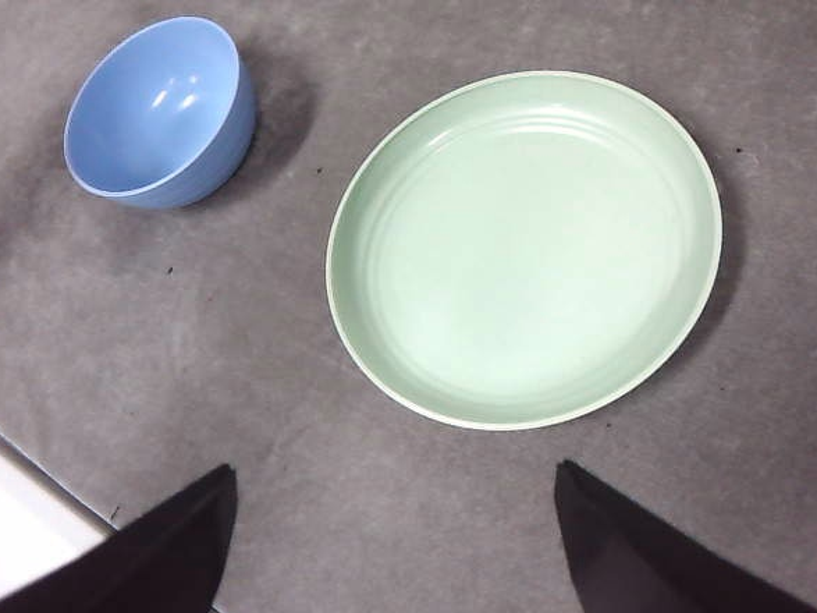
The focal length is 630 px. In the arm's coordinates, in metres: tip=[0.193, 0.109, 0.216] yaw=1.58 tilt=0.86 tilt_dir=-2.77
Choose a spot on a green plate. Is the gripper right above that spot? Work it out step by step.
Green plate: pixel (524, 250)
Where the gripper would land: (556, 559)
Gap right in the image: about 0.000 m
Gap up in the image: about 0.158 m
Image right, in the arm's axes = (cos(yaw), sin(yaw)) = (cos(1.58), sin(1.58)) = (-0.009, 1.000)
Image up, in the arm's axes = (-sin(yaw), cos(yaw)) = (-1.000, -0.009)
Move = gap right * image right + gap up * image up = 0.000 * (-0.009, 1.000) + 0.158 * (-1.000, -0.009) = (-0.158, -0.001) m
New position = tip + move = (0.193, 0.109) + (-0.158, -0.001) = (0.035, 0.108) m
Distance to move = sqrt((-0.158)^2 + (-0.001)^2) = 0.158 m
Lined up (within 0.02 m)? 0.158 >= 0.02, so no
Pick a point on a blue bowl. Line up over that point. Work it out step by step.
Blue bowl: pixel (159, 113)
Where the gripper would land: (556, 559)
Gap right in the image: about -0.249 m
Gap up in the image: about 0.308 m
Image right, in the arm's axes = (cos(yaw), sin(yaw)) = (cos(1.58), sin(1.58)) = (-0.009, 1.000)
Image up, in the arm's axes = (-sin(yaw), cos(yaw)) = (-1.000, -0.009)
Move = gap right * image right + gap up * image up = -0.249 * (-0.009, 1.000) + 0.308 * (-1.000, -0.009) = (-0.306, -0.252) m
New position = tip + move = (0.193, 0.109) + (-0.306, -0.252) = (-0.113, -0.143) m
Distance to move = sqrt((-0.306)^2 + (-0.252)^2) = 0.396 m
Lined up before moving (within 0.02 m)? 0.396 >= 0.02, so no
